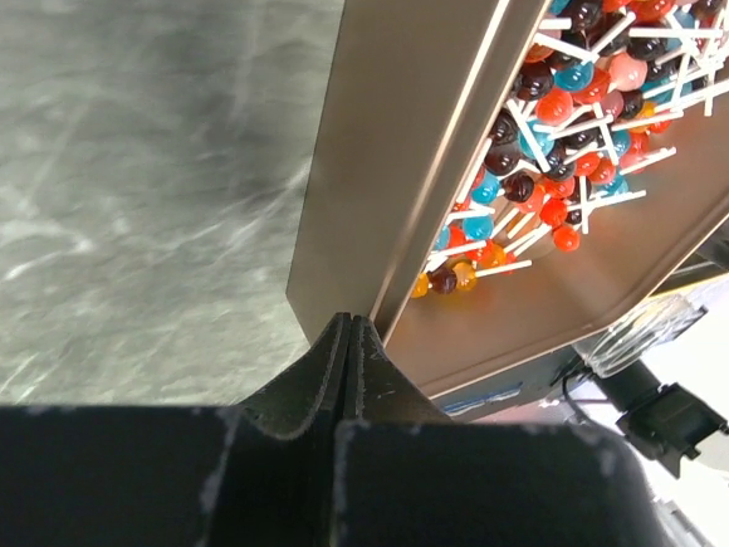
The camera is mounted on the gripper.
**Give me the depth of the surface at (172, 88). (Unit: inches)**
Estimated at 4.8 in.

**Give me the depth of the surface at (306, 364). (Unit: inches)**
Estimated at 4.0 in.

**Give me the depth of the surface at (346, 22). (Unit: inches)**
Estimated at 5.0 in.

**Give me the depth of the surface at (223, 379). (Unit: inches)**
Estimated at 9.5 in.

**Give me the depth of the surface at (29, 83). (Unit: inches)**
Estimated at 4.2 in.

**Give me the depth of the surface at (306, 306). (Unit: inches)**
Estimated at 7.4 in.

